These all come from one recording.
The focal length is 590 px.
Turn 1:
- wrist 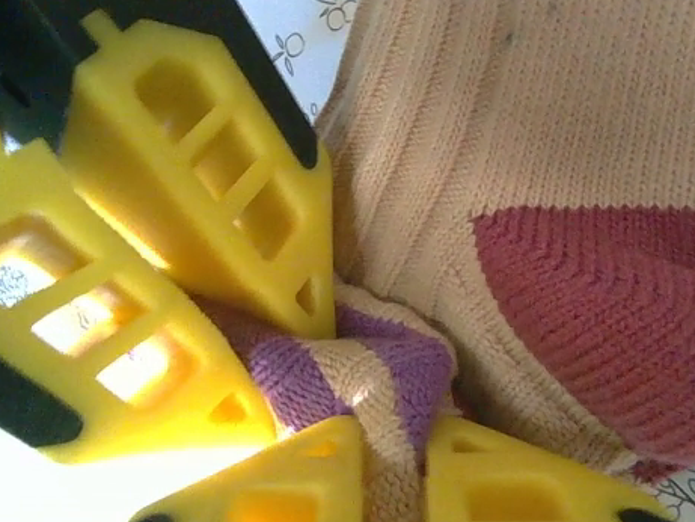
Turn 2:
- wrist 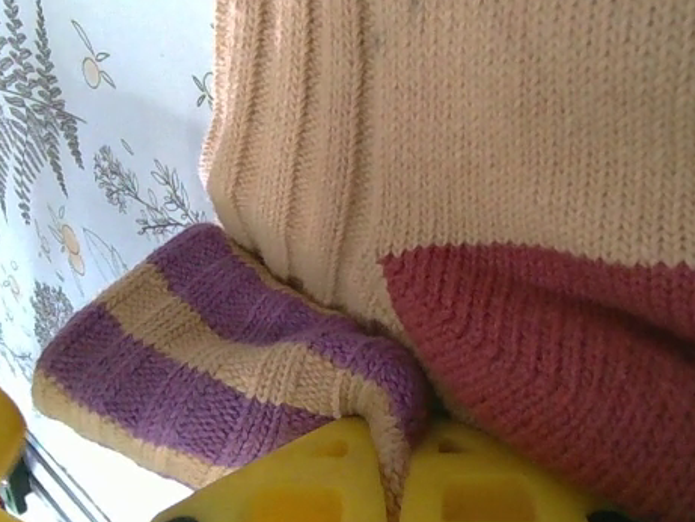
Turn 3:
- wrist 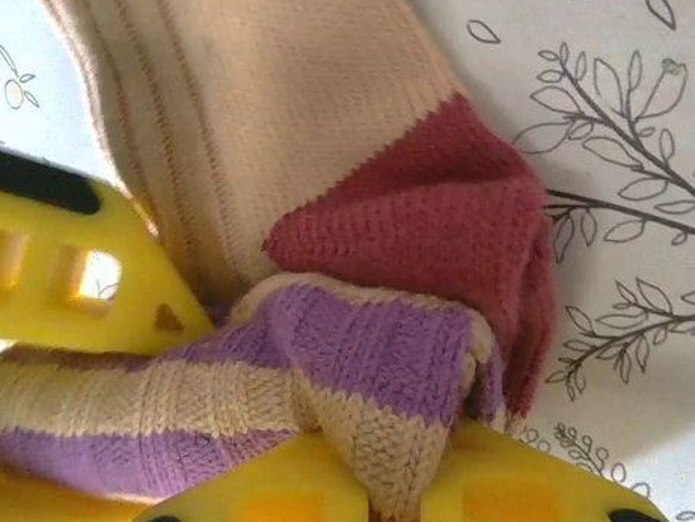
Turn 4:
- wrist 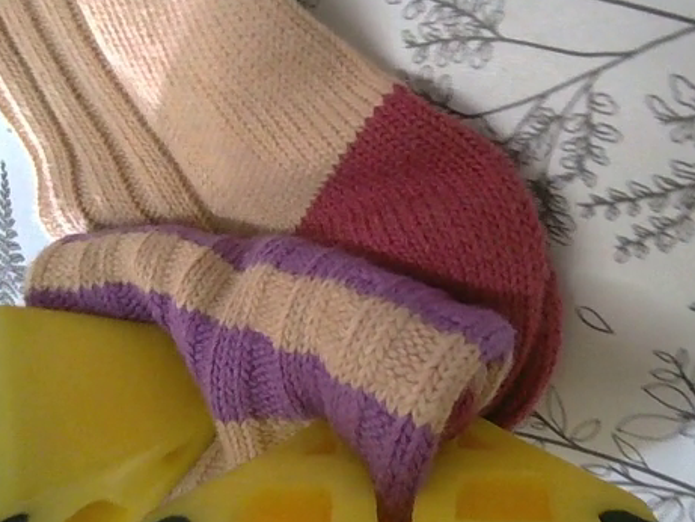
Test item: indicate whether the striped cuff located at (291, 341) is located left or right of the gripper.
Looks like left.
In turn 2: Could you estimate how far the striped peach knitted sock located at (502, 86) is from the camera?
It's roughly 7.2 centimeters from the lens.
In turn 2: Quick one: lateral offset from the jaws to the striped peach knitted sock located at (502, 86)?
Something like 1.3 centimeters right.
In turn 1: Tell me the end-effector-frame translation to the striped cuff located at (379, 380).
0.2 centimeters left, 1.6 centimeters up and 0.3 centimeters back in the hand's frame.
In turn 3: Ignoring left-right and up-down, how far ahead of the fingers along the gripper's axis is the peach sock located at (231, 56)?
4.0 centimeters.
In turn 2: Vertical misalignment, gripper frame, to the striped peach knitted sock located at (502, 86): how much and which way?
Jog 5.6 centimeters up.
